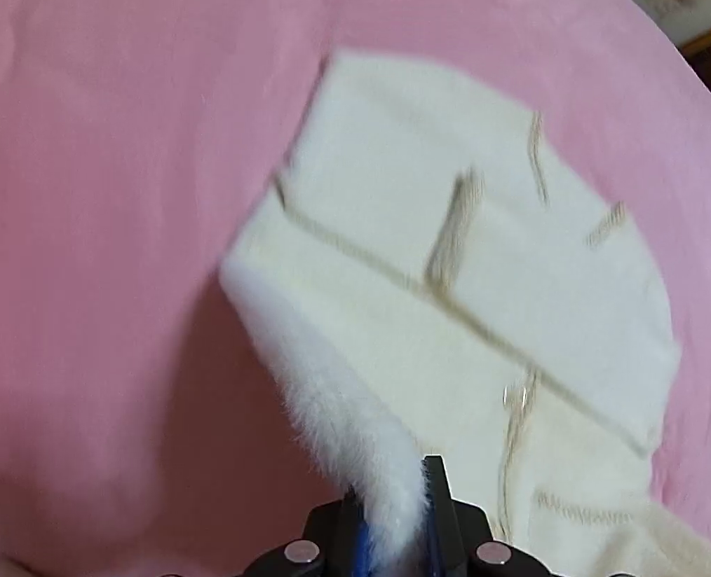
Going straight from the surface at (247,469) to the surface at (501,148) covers 47 cm.
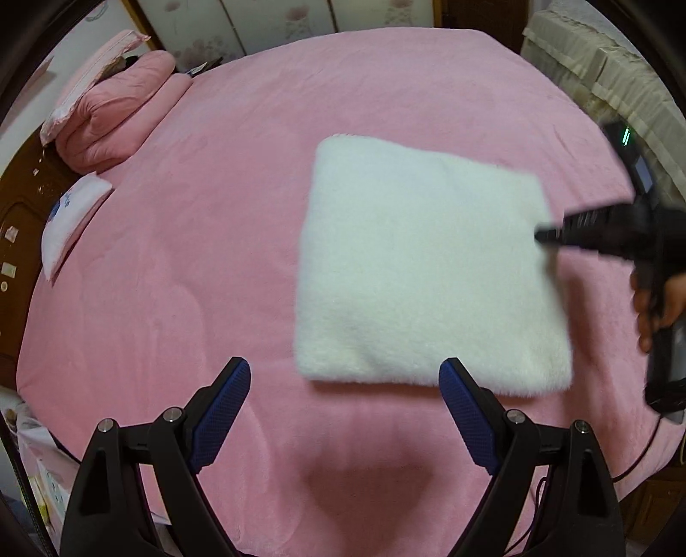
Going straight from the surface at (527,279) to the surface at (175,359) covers 50 cm.
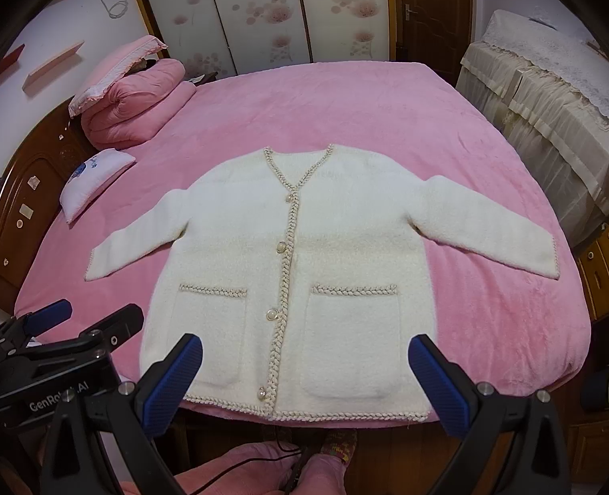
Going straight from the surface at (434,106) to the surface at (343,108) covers 36 cm.
